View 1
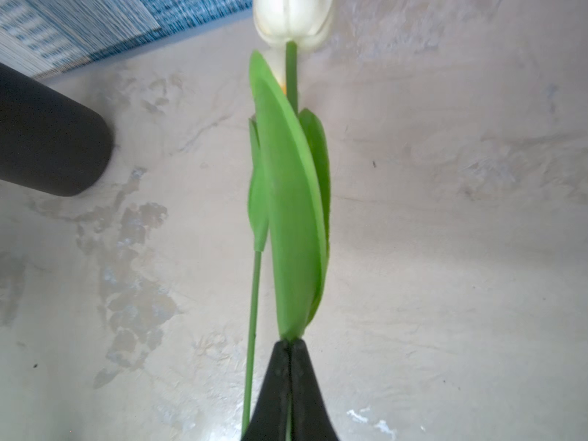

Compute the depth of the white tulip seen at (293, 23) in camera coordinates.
Measured from the camera, the white tulip seen at (293, 23) is 9.6 centimeters away.
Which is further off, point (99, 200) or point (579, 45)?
Between point (579, 45) and point (99, 200), the one that lies farther from the camera is point (99, 200).
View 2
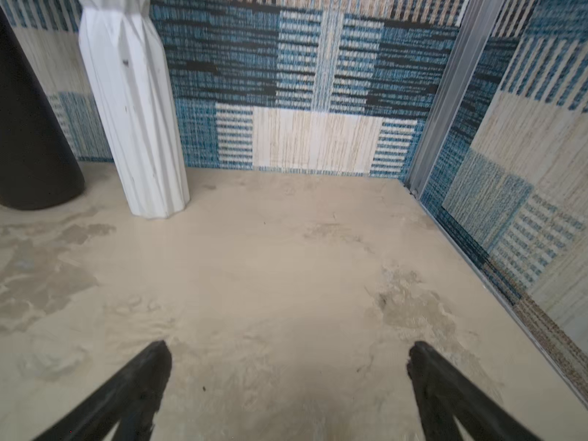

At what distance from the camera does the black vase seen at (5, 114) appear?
Relative to the camera, the black vase seen at (5, 114) sits at a depth of 27.4 centimeters.
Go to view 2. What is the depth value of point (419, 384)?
Point (419, 384) appears at a camera distance of 9.1 centimeters.
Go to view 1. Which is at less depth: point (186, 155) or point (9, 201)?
From the camera's viewpoint, the closer of point (186, 155) and point (9, 201) is point (186, 155).
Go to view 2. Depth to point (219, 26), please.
From where the picture was taken, point (219, 26) is about 39.6 centimeters away.
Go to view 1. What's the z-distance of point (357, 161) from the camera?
In camera coordinates, point (357, 161) has a depth of 19.3 centimeters.
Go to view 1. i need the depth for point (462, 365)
From the lens, point (462, 365) is about 15.5 centimeters away.
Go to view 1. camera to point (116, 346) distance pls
The camera sees point (116, 346) at a depth of 23.5 centimeters.
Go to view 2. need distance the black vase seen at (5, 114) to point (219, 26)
The straight-line distance between the black vase seen at (5, 114) and point (219, 26) is 30.1 centimeters.
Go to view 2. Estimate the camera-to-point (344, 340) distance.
Seen from the camera, point (344, 340) lies at a depth of 23.9 centimeters.
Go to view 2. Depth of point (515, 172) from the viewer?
The camera is separated from point (515, 172) by 34.7 centimeters.
